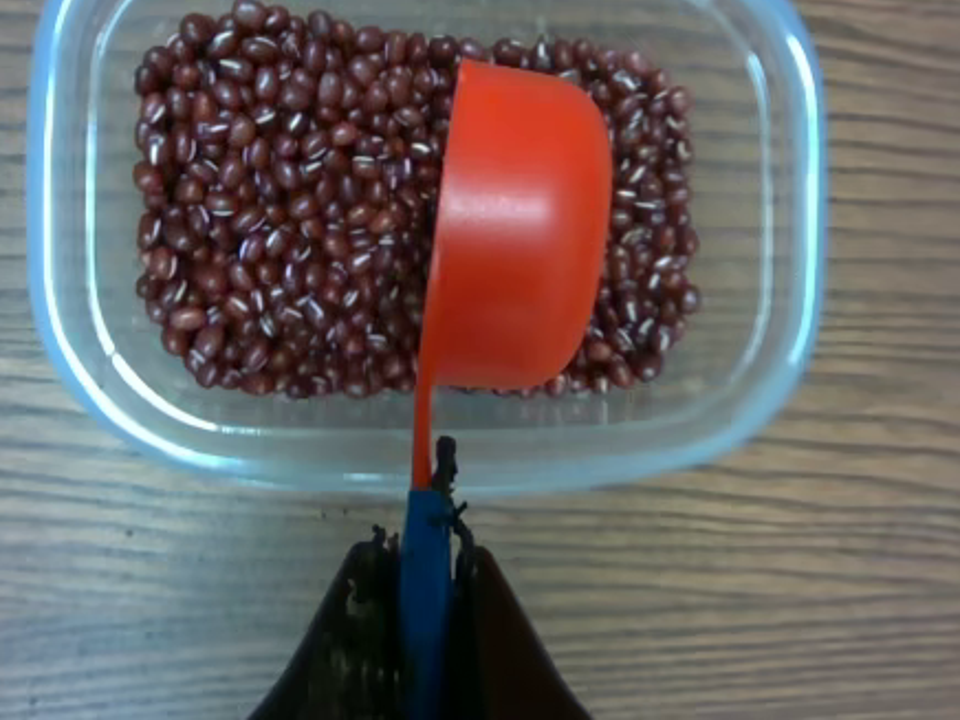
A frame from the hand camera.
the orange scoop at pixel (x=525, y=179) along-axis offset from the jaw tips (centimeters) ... 5.8
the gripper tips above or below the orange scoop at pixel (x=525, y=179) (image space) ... below
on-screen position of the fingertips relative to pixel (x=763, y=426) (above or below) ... below
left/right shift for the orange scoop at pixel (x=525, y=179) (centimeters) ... right by 1.5
